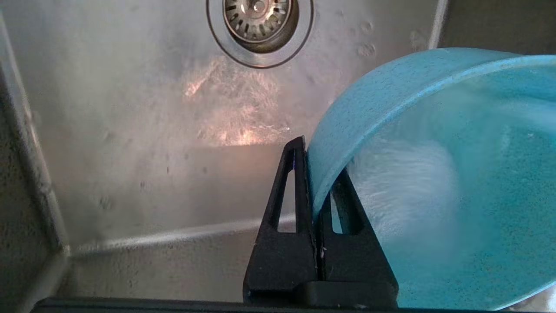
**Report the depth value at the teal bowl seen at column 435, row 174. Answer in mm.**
150

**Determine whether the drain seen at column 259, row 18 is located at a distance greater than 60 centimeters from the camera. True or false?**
false

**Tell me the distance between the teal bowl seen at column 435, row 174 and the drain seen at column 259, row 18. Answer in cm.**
23.8

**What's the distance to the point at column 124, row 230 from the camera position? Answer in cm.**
33.1

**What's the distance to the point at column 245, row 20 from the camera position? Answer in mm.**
291

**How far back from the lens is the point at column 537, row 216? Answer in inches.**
4.9

